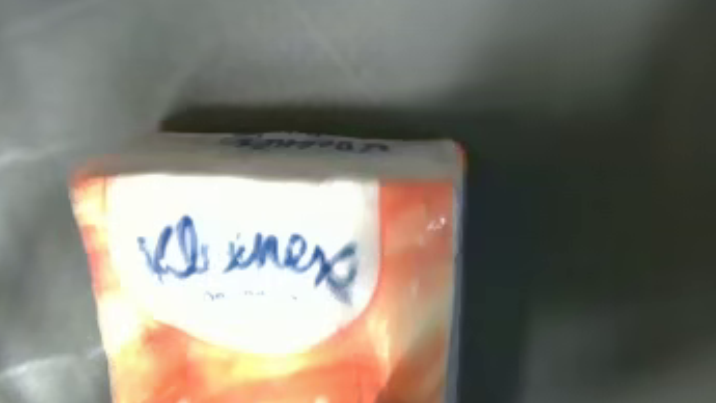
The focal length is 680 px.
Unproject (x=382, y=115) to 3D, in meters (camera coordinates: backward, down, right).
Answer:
(-0.109, -0.014, 0.004)

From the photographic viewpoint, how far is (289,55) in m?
0.107

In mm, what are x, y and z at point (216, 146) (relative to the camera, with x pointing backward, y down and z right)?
(-102, -8, -21)

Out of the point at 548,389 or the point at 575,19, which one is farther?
the point at 548,389

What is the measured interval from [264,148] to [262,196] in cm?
1.8

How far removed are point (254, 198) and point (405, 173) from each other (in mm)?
20

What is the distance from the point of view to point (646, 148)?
0.107m

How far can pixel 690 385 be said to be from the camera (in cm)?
11.9

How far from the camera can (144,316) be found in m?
0.091

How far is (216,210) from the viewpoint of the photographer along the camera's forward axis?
3.37 inches

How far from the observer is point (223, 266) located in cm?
8.7

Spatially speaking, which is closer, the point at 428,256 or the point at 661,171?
the point at 428,256

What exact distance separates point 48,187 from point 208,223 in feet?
0.155

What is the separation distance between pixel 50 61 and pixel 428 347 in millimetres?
75

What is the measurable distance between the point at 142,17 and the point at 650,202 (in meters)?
0.087

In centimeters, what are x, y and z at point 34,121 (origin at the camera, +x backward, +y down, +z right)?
(-11.4, -1.3, -5.3)

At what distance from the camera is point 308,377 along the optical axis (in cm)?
8.9

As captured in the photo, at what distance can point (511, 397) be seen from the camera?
0.123 meters

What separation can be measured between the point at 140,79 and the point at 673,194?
8.9cm

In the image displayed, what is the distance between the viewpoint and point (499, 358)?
121 mm
